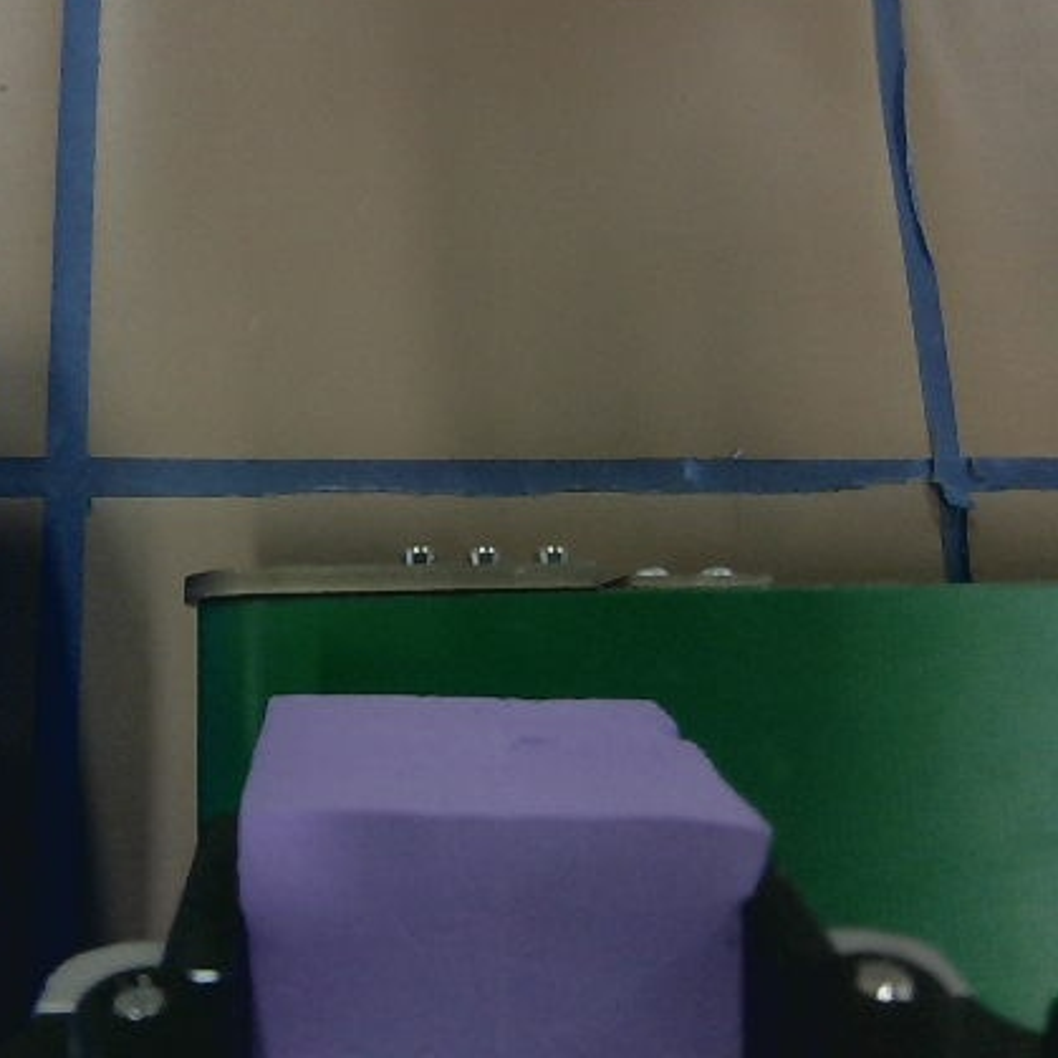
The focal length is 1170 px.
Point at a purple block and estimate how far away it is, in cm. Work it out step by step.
Position in the image: (493, 879)
Edge pixels: (241, 877), (758, 877)
Span in pixels = 758 - 241 = 517 px
Real span ≈ 5.8 cm
Distance from the camera = focal length · real span / span in pixels = 1170 · 5.8 / 517 = 13.1 cm
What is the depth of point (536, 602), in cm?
23.0
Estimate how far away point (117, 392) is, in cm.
29.9
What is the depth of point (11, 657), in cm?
27.9
